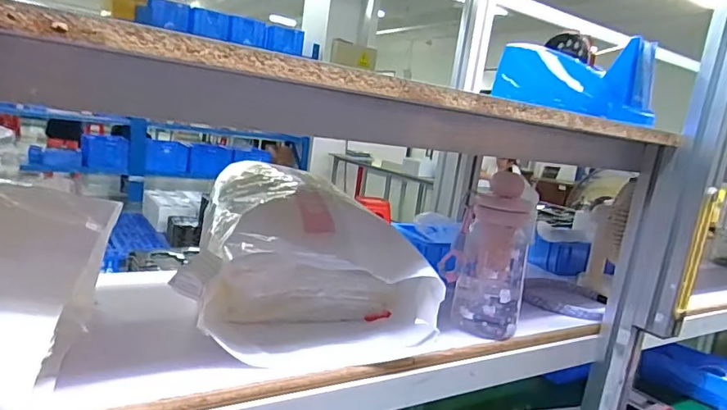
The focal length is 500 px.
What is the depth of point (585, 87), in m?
0.634
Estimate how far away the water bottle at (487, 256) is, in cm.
60.0
